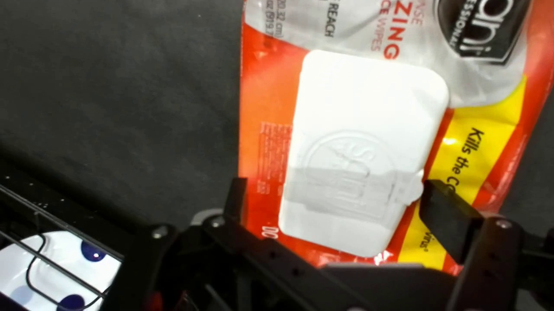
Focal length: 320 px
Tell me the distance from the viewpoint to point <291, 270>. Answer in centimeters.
8.4
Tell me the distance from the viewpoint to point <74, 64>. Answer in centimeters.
25.5
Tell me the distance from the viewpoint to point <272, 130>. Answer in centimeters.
16.2
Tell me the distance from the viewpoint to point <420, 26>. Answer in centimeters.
12.6
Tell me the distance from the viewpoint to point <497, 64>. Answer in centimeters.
12.2
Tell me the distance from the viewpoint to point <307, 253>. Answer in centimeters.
18.4
